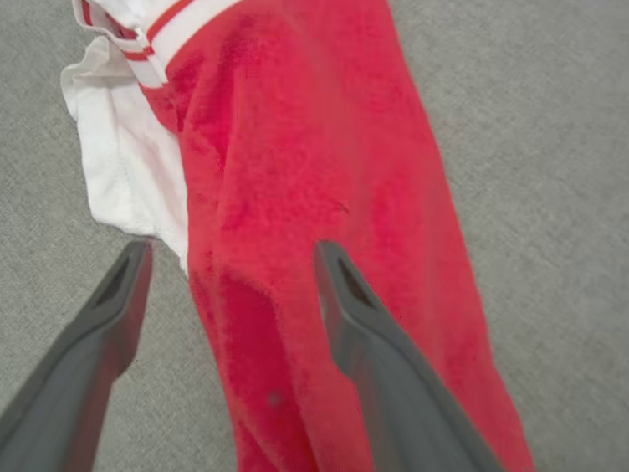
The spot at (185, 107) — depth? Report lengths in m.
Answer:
The spot at (185, 107) sits 0.144 metres from the camera.
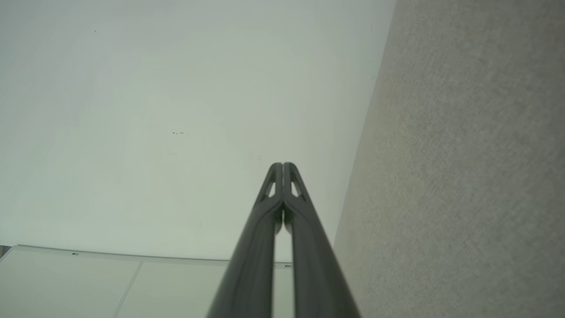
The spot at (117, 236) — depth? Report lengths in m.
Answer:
The spot at (117, 236) sits 1.019 metres from the camera.
